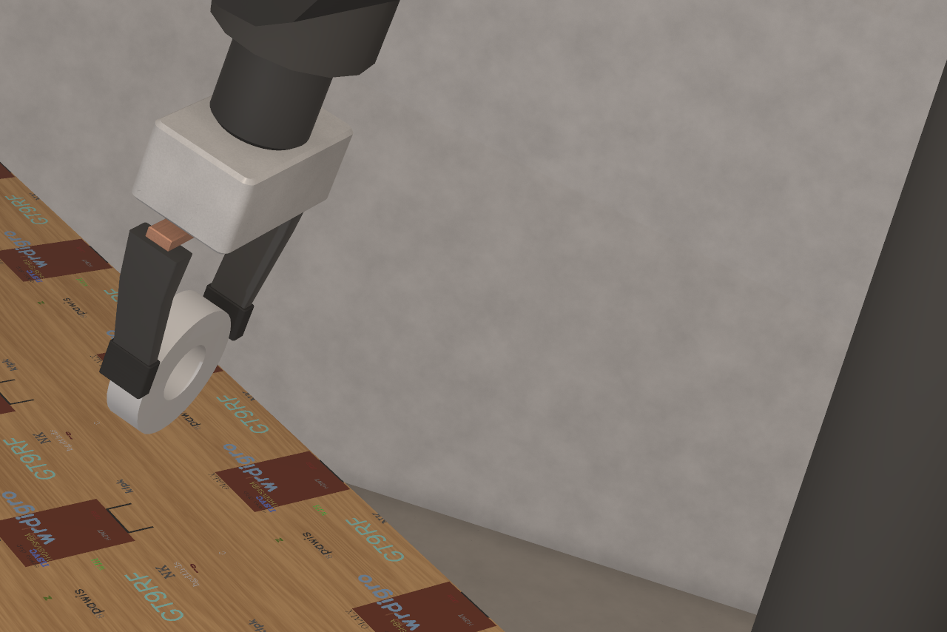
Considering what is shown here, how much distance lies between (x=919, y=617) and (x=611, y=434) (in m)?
2.272

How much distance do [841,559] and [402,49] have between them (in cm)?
218.7

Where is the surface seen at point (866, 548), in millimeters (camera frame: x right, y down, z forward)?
(141, 83, 798)

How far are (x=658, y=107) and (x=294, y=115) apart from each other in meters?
1.912

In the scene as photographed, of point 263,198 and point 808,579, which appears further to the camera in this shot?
point 263,198

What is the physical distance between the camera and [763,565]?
3.092 meters

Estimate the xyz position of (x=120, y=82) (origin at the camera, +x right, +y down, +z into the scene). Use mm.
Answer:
(-487, -322, 3078)

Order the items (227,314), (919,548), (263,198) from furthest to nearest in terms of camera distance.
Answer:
(227,314)
(263,198)
(919,548)

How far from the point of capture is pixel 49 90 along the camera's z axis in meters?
3.115

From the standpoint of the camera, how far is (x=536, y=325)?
9.987 feet

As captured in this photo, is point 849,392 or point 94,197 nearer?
point 849,392

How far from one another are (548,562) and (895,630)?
235.1 cm

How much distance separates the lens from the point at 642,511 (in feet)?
10.213

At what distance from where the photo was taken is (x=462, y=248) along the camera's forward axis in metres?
3.029

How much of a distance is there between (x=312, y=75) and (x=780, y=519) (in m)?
2.168

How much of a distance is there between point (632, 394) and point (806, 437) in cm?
24.3

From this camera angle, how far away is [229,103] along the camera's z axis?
990 millimetres

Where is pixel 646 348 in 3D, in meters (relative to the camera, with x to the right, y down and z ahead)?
(0.234, 0.044, 3.010)

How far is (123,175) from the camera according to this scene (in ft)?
10.288

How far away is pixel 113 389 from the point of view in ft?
3.489

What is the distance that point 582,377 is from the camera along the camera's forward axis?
10.025 feet

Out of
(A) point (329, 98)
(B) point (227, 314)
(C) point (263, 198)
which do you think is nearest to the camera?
(C) point (263, 198)
